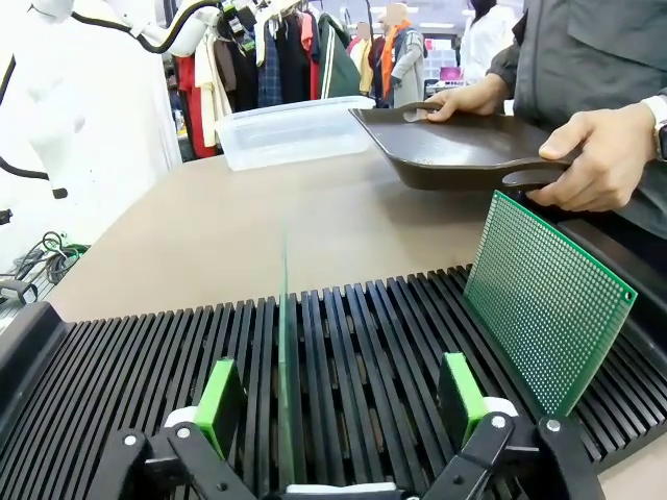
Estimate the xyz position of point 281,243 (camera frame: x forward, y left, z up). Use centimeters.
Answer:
(39.6, 5.6, 1.6)

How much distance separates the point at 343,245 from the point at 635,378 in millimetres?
288

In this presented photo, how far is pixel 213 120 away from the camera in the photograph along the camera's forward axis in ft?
5.968

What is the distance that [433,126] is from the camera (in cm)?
59.7

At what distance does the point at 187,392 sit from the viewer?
18.8 cm

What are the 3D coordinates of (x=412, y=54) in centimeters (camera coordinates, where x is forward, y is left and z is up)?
(279.5, -65.5, 171.0)

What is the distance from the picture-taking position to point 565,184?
0.933 ft

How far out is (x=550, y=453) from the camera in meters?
0.083

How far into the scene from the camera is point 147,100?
67.30 inches

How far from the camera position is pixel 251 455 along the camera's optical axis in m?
0.150

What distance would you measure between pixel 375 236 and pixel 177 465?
319 millimetres

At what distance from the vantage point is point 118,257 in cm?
42.2

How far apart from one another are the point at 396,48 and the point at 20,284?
10.664ft

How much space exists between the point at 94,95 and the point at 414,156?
183.0cm

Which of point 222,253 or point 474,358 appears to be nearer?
point 474,358

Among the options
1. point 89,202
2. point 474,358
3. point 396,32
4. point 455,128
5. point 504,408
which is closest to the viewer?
point 504,408

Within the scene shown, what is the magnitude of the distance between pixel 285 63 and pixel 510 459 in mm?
1929

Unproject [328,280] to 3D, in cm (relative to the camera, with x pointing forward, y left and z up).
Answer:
(31.7, 0.5, -1.9)

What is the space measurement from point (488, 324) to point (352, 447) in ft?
0.366

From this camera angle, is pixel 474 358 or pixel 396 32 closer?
pixel 474 358

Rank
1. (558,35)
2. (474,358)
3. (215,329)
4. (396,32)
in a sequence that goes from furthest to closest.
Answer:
(396,32) > (558,35) > (215,329) > (474,358)

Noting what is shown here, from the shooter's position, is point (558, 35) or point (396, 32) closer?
point (558, 35)

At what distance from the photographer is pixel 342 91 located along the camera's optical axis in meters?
1.717
